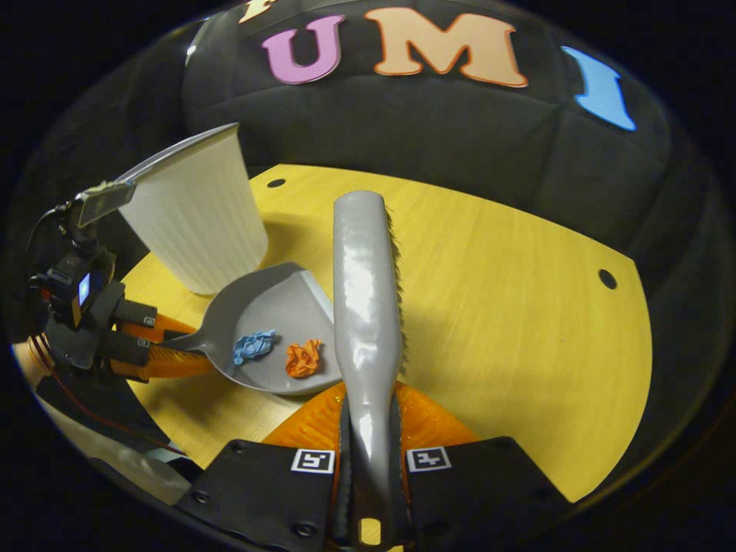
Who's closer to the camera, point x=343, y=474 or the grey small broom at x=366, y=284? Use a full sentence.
Of the grey small broom at x=366, y=284 and point x=343, y=474, the one nearer the lens is point x=343, y=474.
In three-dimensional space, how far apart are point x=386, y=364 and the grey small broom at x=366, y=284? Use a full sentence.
Taking depth into account, point x=386, y=364 and the grey small broom at x=366, y=284 are 4.5 cm apart.
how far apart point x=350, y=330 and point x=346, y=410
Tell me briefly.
Going straight from point x=350, y=330 to point x=346, y=410 covers 4.2 cm.
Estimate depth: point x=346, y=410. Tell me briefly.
The z-distance from the camera to point x=346, y=410 is 9.7 cm.
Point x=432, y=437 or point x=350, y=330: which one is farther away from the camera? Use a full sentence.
In terms of distance to the camera, between point x=432, y=437 and point x=350, y=330 the larger belongs to point x=350, y=330.
